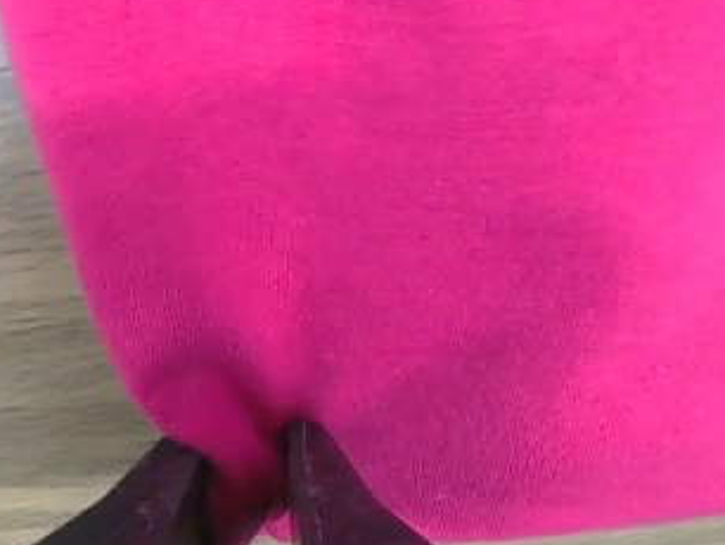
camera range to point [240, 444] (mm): 139
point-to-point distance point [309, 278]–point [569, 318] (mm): 39
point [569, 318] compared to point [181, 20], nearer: point [181, 20]
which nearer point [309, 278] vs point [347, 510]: point [347, 510]
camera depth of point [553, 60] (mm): 119
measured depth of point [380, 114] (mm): 120
